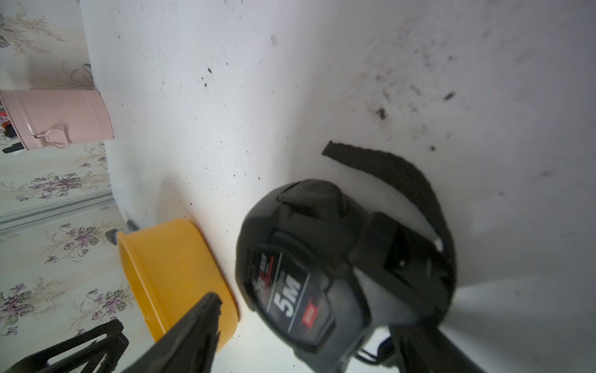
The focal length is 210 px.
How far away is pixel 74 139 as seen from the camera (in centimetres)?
38.0

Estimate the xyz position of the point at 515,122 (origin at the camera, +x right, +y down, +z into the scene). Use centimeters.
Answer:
(5.9, -1.6, 5.7)

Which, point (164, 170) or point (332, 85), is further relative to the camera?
point (164, 170)

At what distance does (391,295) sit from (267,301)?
5.5cm

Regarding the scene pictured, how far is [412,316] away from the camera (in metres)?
0.06

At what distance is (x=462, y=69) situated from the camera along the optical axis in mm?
61

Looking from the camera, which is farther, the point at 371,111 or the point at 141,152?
the point at 141,152

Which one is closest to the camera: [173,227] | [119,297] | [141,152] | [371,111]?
[371,111]

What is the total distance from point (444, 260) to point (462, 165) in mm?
31

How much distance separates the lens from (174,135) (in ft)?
0.70

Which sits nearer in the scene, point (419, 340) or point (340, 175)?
point (419, 340)

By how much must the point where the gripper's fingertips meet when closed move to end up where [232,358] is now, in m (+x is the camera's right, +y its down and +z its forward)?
(-0.101, 0.188, 0.214)

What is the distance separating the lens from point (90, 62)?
16.09 inches

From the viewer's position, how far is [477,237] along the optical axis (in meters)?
0.07

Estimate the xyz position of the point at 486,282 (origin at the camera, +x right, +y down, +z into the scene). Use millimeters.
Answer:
(64, 31, 72)

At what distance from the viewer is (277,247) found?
75 millimetres

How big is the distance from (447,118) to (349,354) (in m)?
0.08

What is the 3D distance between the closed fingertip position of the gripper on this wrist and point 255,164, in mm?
82

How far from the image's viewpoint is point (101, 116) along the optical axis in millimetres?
391

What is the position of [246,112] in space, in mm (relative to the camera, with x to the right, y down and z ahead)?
(-33, -42, 129)

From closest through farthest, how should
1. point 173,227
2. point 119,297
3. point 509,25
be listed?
point 509,25
point 173,227
point 119,297

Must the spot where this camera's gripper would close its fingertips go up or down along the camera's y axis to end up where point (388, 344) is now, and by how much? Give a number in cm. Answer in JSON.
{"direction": "down", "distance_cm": 1.9}

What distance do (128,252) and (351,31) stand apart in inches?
9.10

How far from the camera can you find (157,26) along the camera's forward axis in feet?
0.57

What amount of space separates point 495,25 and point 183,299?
0.26 m

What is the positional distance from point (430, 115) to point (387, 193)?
0.100 ft

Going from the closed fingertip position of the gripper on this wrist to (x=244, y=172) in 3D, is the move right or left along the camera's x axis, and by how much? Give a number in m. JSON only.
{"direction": "left", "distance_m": 0.040}
